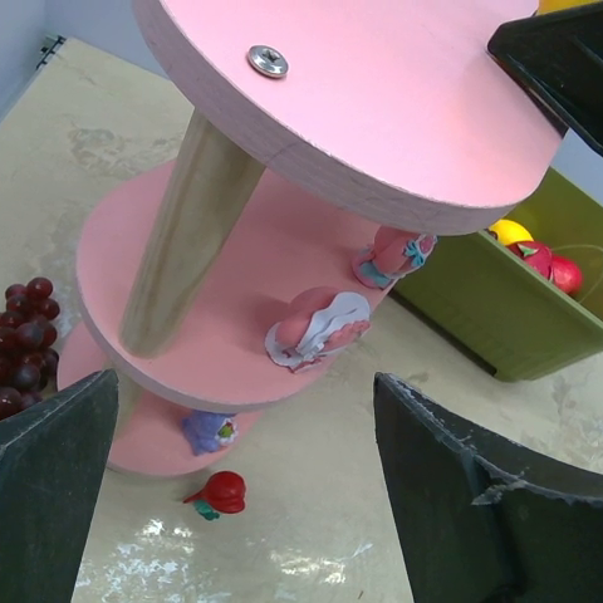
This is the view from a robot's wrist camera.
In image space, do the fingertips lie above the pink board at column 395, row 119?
No.
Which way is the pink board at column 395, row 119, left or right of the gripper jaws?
right
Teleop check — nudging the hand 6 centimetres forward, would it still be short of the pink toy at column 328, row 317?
Yes.
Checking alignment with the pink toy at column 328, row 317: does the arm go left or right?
right
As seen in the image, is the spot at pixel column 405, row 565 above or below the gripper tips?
Below.
